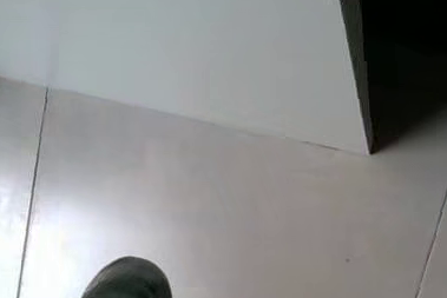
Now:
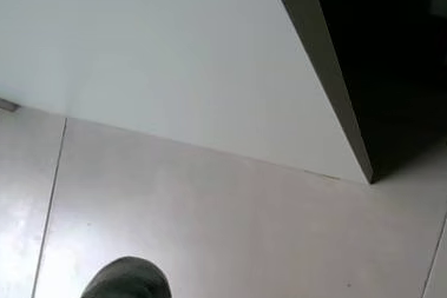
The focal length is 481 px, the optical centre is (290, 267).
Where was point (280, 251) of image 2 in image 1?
[277, 226]
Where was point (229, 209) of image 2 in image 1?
[223, 183]
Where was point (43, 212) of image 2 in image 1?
[27, 190]
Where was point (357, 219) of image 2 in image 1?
[357, 192]
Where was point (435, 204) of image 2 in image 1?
[438, 175]
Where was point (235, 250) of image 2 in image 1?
[230, 226]
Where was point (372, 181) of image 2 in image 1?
[372, 152]
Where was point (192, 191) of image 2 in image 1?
[184, 165]
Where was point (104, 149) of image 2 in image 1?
[89, 122]
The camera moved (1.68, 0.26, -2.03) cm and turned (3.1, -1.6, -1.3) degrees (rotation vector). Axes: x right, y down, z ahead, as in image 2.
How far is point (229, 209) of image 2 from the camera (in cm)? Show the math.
Same point in image 1: (223, 183)
Lens distortion: small
Corrected for the turn = (223, 183) rotated by (-3.1, 1.6, 1.3) degrees = (239, 209)
Parallax in x = 239 - 229 = 10 px
Pixels from centre = 239 - 290 = -51 px
Depth = (focal length × move right - pixels from centre × move ahead) / parallax = (481 × 1.68 - (-51) × (-2.03)) / 10 = (808.08 - 103.53) / 10 = 704.55 / 10 = 70.5 cm
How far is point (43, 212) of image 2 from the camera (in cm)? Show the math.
Same point in image 1: (27, 190)
Lens distortion: small
Corrected for the turn = (27, 190) rotated by (-3.1, 1.6, 1.3) degrees = (48, 212)
Parallax in x = 48 - 43 = 5 px, too small to triangulate
Depth by eye ≈ 77.1 cm
